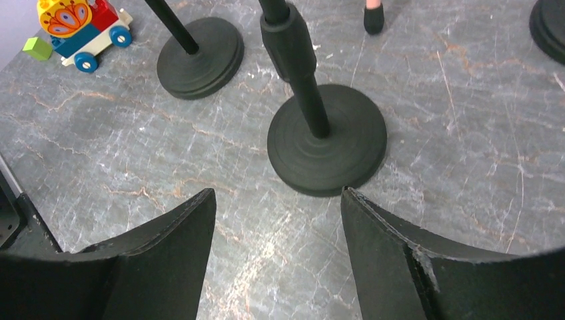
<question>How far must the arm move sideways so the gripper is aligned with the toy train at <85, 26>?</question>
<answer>Left: 262 mm</answer>
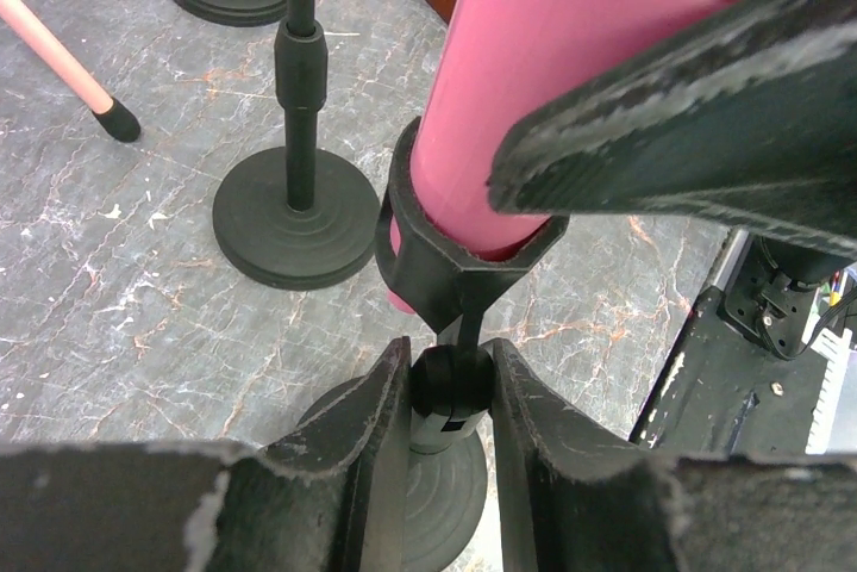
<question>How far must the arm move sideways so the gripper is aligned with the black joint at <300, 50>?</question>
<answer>Left: 68 mm</answer>
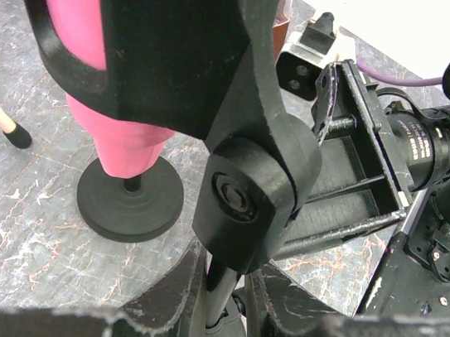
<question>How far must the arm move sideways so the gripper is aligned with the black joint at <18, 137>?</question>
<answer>Left: 218 mm</answer>
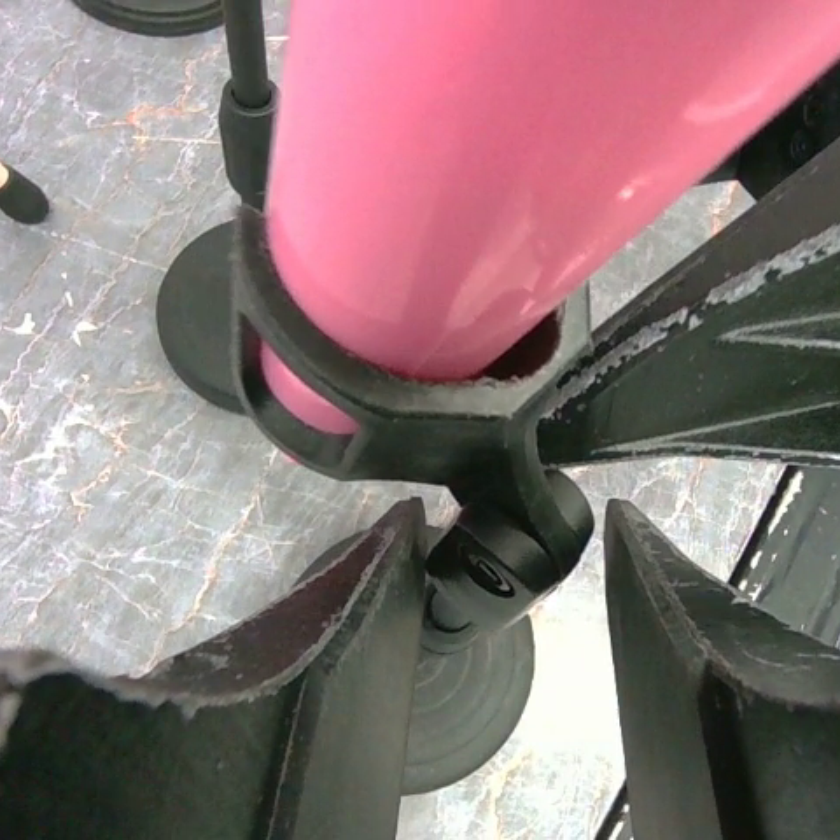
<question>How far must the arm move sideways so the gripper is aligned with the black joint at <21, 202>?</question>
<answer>Left: 238 mm</answer>
